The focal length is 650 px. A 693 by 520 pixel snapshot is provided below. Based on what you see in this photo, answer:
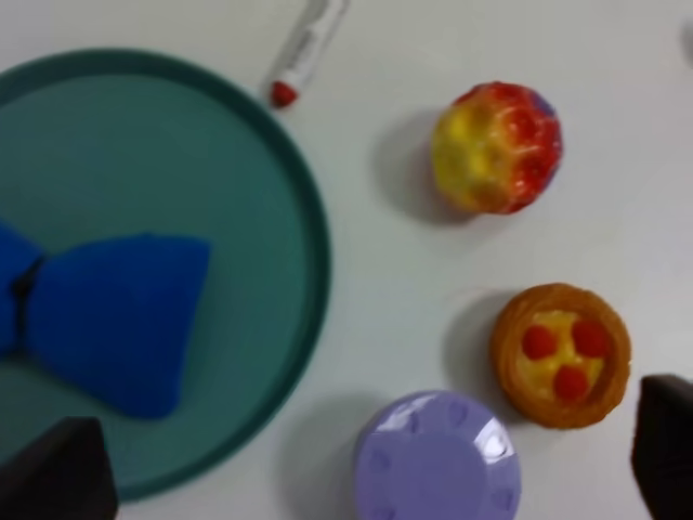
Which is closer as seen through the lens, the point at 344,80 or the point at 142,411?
the point at 142,411

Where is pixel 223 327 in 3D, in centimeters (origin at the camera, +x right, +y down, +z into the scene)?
(-6.7, 3.3, 34.2)

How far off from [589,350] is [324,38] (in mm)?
218

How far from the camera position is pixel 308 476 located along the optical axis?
0.334 m

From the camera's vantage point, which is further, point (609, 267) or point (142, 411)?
point (609, 267)

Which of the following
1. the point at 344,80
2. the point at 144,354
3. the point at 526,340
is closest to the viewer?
the point at 144,354

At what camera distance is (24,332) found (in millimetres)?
289

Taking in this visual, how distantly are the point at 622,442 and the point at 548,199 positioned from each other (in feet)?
0.454

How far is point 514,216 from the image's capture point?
0.374 metres

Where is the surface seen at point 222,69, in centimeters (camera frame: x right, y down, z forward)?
(-7.2, -10.8, 36.9)

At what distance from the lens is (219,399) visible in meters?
0.335

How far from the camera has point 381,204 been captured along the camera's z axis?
36.7 cm

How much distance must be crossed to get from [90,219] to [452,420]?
0.688 ft

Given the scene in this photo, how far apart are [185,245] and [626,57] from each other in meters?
0.285

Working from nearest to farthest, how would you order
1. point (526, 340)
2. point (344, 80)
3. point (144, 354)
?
1. point (144, 354)
2. point (526, 340)
3. point (344, 80)

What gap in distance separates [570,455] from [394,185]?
173mm

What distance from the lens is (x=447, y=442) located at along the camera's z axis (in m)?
0.293

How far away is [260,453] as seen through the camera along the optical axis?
33.4cm

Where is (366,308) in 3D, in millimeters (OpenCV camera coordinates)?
(8, 24, 354)

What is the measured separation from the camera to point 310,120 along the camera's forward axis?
1.218 feet

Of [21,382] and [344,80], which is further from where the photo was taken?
[344,80]

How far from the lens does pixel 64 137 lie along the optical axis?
0.351 meters

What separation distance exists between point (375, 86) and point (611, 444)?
0.237m
